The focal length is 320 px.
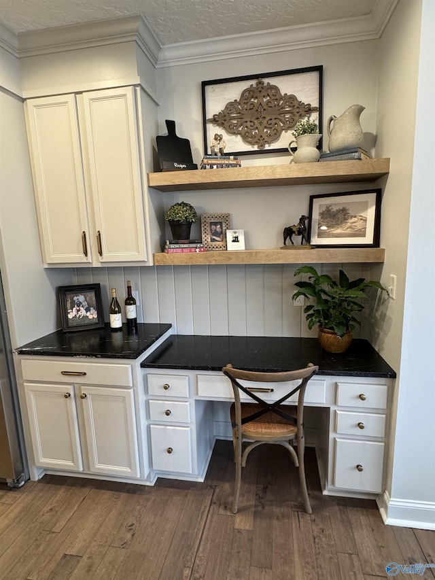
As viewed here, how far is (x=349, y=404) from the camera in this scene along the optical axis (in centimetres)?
175

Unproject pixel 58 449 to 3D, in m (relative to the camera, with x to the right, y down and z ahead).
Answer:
(-1.01, 1.01, 2.04)

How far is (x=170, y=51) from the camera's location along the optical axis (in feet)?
6.87

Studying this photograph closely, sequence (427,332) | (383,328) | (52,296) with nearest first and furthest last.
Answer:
1. (427,332)
2. (383,328)
3. (52,296)

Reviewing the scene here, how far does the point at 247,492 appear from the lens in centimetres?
196

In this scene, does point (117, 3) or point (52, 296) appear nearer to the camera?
point (117, 3)

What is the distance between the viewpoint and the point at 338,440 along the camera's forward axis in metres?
1.80

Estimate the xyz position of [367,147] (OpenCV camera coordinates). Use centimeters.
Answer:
(94, -89, 201)

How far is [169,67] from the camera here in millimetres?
2158

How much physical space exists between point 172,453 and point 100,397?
56 centimetres

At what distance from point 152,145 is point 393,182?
146 centimetres

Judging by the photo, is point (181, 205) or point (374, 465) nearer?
point (374, 465)

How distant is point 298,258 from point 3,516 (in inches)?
89.0

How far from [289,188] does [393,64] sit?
2.65 feet

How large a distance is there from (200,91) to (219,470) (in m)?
2.53

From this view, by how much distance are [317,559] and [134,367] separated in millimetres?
1316

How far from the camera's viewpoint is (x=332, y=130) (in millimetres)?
1891

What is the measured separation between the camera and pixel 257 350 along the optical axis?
2.05 m

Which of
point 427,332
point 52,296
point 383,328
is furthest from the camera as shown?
point 52,296

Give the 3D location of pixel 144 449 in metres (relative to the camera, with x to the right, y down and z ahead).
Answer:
(-0.45, 0.98, 1.97)

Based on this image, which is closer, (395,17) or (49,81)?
(395,17)

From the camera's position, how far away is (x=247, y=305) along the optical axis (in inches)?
90.0

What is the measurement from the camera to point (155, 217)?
6.99 feet
